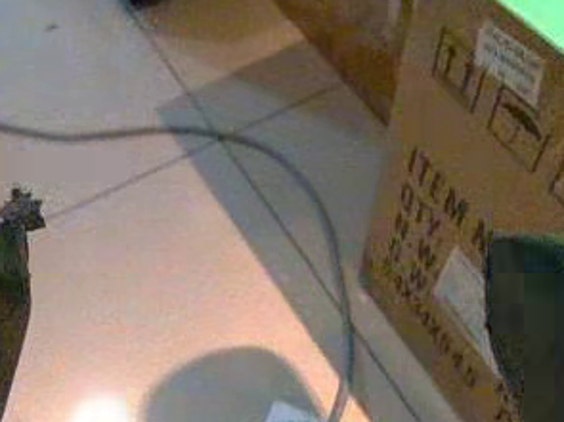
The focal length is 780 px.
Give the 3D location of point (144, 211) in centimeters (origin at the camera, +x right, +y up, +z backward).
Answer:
(-16.2, 0.0, -90.4)

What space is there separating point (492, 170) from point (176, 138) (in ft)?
1.581

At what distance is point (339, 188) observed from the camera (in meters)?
0.938

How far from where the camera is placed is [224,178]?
93.5 centimetres

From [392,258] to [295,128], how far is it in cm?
25.8

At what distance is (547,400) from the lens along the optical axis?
90 mm

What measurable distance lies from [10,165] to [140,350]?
0.955 ft

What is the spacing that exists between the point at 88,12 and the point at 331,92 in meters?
0.359

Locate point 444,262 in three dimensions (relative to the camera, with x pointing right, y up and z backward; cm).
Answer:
(13.9, -4.5, -69.8)

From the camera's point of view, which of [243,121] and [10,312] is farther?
[243,121]

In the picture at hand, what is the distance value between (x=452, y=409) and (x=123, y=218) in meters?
0.411

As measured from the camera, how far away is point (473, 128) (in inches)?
22.25

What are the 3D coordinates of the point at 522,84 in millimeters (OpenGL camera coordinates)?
(147, 78, -494)

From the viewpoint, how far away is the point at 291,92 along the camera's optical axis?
1007 millimetres

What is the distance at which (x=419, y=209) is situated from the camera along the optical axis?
697 millimetres

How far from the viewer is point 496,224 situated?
23.53 inches

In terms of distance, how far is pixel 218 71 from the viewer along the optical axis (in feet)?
3.336

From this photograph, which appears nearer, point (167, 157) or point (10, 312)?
point (10, 312)

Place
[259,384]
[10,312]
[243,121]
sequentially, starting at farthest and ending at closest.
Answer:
[243,121] > [259,384] > [10,312]

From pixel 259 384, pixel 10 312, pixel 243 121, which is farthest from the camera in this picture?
pixel 243 121

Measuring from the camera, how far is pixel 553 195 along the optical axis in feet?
1.714

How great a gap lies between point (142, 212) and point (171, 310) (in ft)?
0.418
